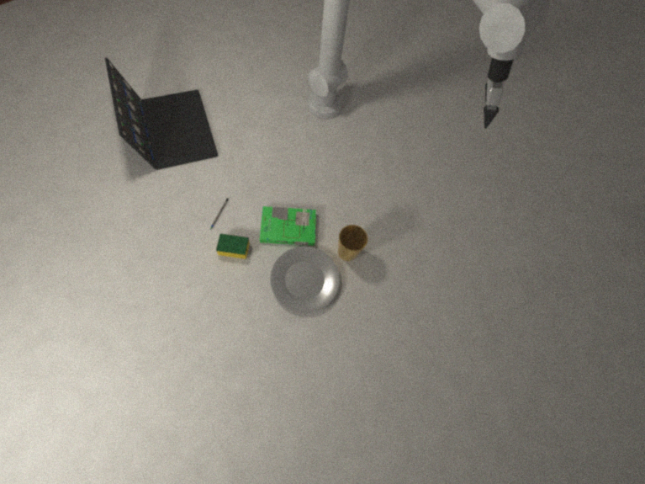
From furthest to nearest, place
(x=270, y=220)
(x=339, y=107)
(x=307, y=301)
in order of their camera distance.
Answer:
(x=339, y=107) → (x=270, y=220) → (x=307, y=301)

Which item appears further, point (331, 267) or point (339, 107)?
point (339, 107)

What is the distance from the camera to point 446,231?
127.4cm

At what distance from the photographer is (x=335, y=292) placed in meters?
1.132

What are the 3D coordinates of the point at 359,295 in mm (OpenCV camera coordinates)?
(114, 164, 1153)

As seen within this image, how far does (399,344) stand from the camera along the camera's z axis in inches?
43.42

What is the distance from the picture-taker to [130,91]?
1281 mm

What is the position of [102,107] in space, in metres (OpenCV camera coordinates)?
(-0.788, -0.481, 1.345)

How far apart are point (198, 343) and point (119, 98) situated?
790 millimetres

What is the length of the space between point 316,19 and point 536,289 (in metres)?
1.403

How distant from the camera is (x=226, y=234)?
1148 millimetres

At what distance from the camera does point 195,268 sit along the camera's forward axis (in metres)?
1.137

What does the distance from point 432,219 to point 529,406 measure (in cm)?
62.9

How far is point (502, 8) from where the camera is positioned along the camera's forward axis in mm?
739

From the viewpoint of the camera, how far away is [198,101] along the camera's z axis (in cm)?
138.3

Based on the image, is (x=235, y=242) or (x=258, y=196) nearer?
(x=235, y=242)

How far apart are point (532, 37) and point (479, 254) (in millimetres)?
1189
